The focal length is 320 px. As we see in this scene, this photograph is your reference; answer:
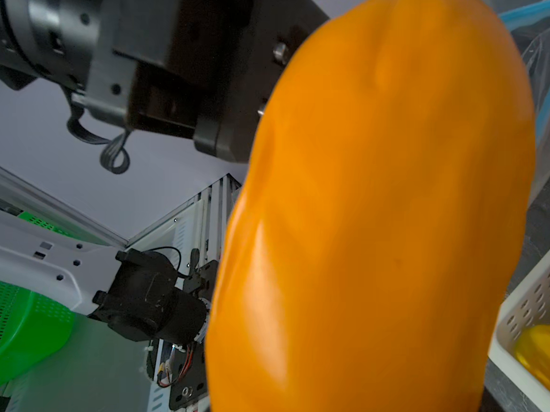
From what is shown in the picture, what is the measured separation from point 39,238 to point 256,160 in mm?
399

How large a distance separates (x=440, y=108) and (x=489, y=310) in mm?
43

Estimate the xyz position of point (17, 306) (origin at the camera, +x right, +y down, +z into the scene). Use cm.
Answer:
(-51.8, 19.9, 79.7)

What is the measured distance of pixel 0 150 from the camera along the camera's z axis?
2.284ft

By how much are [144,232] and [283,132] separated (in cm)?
80.5

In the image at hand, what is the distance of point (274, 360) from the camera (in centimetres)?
5.9

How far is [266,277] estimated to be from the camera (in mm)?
60

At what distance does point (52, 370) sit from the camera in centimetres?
70.9

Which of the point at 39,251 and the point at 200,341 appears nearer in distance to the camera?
the point at 39,251

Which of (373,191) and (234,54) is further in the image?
(234,54)

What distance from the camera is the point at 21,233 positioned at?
1.258 ft

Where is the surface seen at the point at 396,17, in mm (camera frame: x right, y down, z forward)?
(24, -34, 59)

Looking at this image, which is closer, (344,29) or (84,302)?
(344,29)

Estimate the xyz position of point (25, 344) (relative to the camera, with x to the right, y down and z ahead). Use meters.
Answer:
(-0.433, 0.235, 0.683)

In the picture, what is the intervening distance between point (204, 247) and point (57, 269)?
25.9cm

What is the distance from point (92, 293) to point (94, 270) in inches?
0.94

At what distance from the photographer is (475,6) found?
5.8cm

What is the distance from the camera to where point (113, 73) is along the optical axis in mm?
105

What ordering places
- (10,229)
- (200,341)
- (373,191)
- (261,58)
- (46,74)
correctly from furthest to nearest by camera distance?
(200,341), (10,229), (46,74), (261,58), (373,191)

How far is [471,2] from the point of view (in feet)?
0.191

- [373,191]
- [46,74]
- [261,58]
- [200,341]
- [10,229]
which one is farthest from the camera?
[200,341]

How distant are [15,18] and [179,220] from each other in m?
0.624

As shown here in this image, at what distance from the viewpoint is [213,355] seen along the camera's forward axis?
70 millimetres
